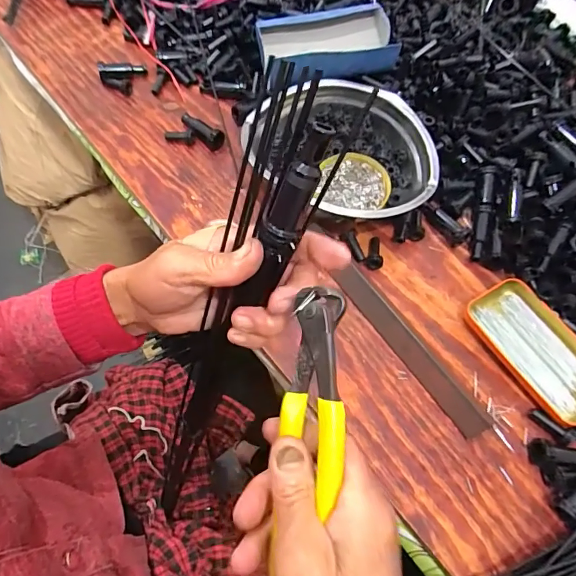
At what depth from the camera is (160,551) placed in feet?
1.33

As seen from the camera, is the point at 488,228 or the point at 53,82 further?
the point at 53,82

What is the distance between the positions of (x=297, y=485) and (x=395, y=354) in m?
0.26

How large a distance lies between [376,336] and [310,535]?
283 mm

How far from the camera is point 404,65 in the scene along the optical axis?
582 mm

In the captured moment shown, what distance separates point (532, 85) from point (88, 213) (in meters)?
0.88

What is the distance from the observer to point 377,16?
60.3 cm

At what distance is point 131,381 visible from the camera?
0.59 meters

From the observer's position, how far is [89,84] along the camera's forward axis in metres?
0.60

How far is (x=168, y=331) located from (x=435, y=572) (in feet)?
1.05

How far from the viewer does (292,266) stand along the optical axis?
0.28 metres

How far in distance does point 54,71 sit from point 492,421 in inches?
27.99

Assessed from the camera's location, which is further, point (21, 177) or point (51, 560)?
point (21, 177)

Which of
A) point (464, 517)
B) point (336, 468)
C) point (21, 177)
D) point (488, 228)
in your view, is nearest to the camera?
point (336, 468)

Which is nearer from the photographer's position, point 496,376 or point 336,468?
point 336,468

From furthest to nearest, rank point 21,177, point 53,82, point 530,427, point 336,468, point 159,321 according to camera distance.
point 21,177
point 53,82
point 530,427
point 159,321
point 336,468

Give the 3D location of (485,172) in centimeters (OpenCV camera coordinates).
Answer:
(22.8, -13.4, 54.9)

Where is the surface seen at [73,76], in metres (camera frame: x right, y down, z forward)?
(-0.314, -0.304, 0.605)

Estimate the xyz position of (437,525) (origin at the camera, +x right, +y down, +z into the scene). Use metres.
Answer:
(0.127, 0.209, 0.383)

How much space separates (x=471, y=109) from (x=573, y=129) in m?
0.12

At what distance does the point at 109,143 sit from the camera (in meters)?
0.55

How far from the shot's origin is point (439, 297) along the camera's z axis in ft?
1.61

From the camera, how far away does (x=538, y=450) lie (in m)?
0.41
